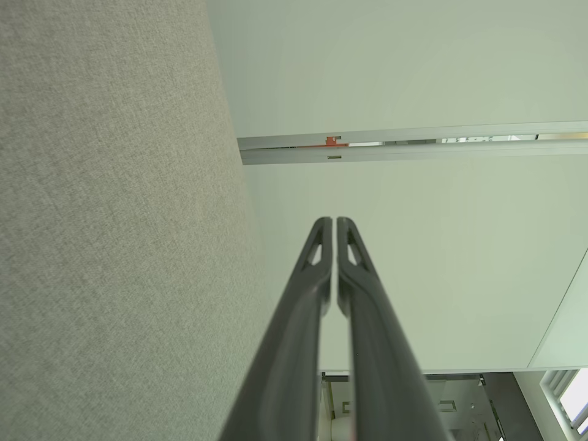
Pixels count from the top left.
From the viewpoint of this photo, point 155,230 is 23.4 centimetres away.
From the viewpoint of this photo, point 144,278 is 22.3 centimetres away.
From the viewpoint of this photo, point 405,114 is 66.6 centimetres away.
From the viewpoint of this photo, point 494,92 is 61.3 centimetres away.
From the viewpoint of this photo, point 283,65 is 64.9 centimetres away.
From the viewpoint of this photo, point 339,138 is 72.0 centimetres away.
